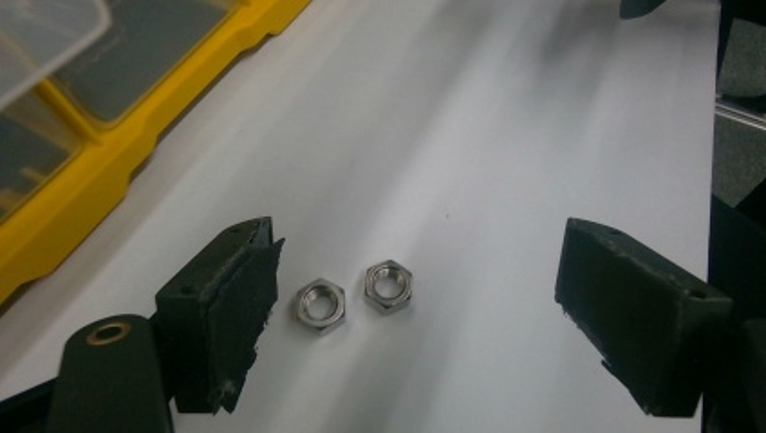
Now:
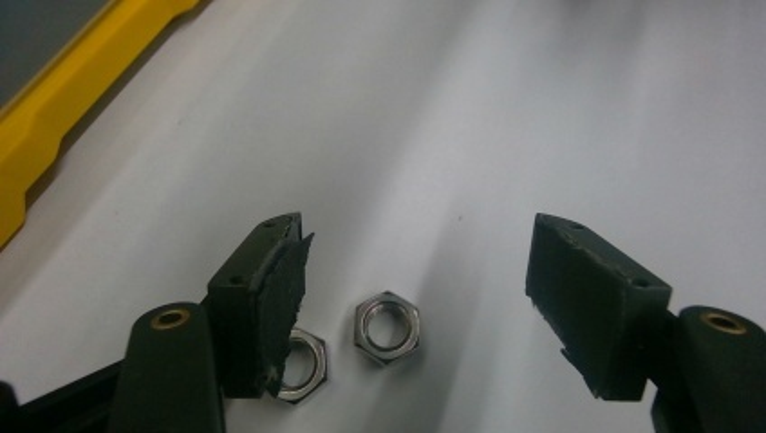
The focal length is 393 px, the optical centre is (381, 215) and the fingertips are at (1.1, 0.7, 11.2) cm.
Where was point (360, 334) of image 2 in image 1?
[369, 288]
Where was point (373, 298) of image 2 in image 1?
[379, 264]
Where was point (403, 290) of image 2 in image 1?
[403, 261]
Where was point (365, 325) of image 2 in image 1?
[373, 282]
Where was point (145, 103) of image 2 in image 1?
[215, 115]
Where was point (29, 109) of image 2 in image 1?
[141, 114]
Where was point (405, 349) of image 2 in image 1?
[401, 299]
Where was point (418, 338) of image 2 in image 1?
[410, 293]
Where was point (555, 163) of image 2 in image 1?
[524, 179]
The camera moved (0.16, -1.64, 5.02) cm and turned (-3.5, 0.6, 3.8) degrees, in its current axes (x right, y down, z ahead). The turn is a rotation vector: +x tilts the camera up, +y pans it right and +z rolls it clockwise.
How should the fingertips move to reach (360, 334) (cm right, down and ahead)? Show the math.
Match in image 1: (369, 288)
Lens distortion: small
Corrected for the turn = (369, 288) rotated by (3.5, -0.6, -3.8) degrees = (369, 264)
Parallax in y = 264 - 334 = -70 px
Pixels from centre = 264 - 215 = 49 px
Depth = (focal length * move down - pixels from centre * move ahead) / parallax = (393 * (-1.64) - 49 * 5.02) / (-70) = (-644.52 - 245.98) / (-70) = -890.5 / (-70) = 12.7 cm
Right of the camera = (x - centre x) * depth / focal length = (360 - 381) * 12.7 / 393 = -0.7 cm
Down from the camera = (y - centre y) * depth / focal length = (334 - 215) * 12.7 / 393 = 3.8 cm
From the fingertips = (right, down, depth) - fingertips = (-0.7, 3.8, 12.7) - (1.1, 0.7, 11.2) = (-1.8, 3.1, 1.5) cm
Between the fingers? no
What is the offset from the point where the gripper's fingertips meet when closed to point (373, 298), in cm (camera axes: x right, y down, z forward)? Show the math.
Match in image 1: (379, 264)
Lens distortion: small
Corrected for the turn = (379, 264) rotated by (3.5, -0.6, -3.8) degrees = (377, 240)
Parallax in y = 240 - 298 = -58 px
Pixels from centre = 240 - 215 = 25 px
Depth = (focal length * move down - pixels from centre * move ahead) / parallax = (393 * (-1.64) - 25 * 5.02) / (-58) = (-644.52 - 125.5) / (-58) = -770.02 / (-58) = 13.3 cm
Right of the camera = (x - centre x) * depth / focal length = (373 - 381) * 13.3 / 393 = -0.3 cm
Down from the camera = (y - centre y) * depth / focal length = (298 - 215) * 13.3 / 393 = 2.8 cm
From the fingertips = (right, down, depth) - fingertips = (-0.3, 2.8, 13.3) - (1.1, 0.7, 11.2) = (-1.4, 2.1, 2.1) cm
Between the fingers? no
